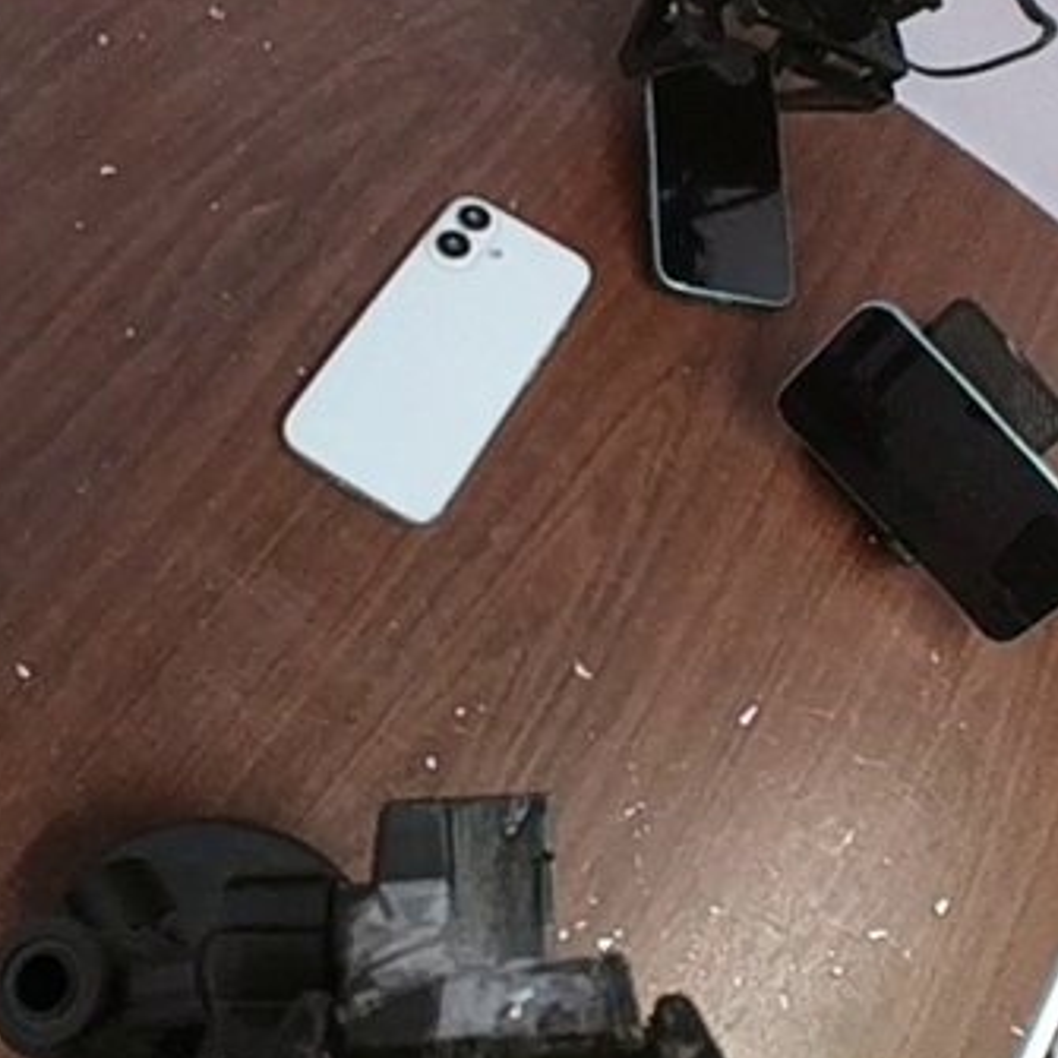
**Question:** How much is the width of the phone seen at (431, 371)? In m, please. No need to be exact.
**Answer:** 0.07 metres

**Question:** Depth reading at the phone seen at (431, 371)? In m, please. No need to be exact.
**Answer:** 0.42 metres

